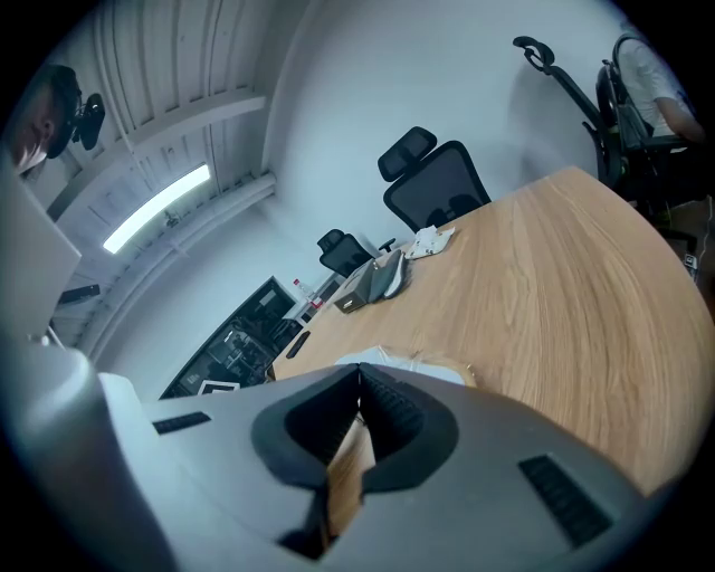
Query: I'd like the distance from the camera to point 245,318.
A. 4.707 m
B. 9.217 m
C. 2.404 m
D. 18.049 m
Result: C
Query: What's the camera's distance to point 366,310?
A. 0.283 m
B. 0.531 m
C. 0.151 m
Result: B
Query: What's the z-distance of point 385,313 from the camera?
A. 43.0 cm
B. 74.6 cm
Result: A
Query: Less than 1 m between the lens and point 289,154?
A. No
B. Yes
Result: A
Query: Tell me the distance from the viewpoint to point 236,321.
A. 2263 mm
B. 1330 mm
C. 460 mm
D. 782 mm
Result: A
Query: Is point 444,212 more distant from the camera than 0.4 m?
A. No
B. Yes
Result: B
